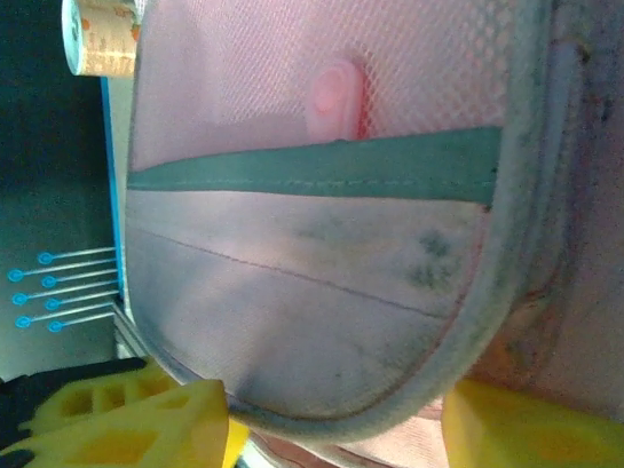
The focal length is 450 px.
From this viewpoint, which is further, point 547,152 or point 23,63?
point 23,63

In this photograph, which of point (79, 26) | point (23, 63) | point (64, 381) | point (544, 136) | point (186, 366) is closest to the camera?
point (544, 136)

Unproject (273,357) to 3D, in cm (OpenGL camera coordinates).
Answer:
(-0.9, -2.8, -10.1)

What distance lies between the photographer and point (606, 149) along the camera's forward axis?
71 millimetres

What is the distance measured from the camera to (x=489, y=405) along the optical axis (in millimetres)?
75

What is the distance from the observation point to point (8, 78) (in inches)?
23.01

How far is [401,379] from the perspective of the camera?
0.253ft

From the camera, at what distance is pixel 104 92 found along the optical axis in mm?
635

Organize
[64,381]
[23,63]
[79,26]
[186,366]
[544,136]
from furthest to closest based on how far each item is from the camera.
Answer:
1. [23,63]
2. [79,26]
3. [64,381]
4. [186,366]
5. [544,136]

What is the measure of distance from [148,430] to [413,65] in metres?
0.077

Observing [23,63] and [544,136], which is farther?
[23,63]

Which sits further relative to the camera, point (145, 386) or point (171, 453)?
point (145, 386)

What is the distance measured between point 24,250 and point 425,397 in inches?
28.01

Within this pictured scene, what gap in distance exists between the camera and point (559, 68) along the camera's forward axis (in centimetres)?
6.4

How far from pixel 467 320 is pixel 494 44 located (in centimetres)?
4.3

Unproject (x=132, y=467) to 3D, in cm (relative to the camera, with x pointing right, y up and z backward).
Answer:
(-2.4, -3.2, -6.1)

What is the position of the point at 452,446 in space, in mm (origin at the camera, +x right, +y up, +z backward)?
(28, -42, -86)

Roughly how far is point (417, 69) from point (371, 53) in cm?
1.2

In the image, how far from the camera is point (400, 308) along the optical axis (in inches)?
3.09

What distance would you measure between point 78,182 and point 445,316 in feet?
2.298

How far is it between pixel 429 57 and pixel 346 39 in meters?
0.022

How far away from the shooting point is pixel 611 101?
0.231ft

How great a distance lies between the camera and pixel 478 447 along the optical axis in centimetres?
7.1
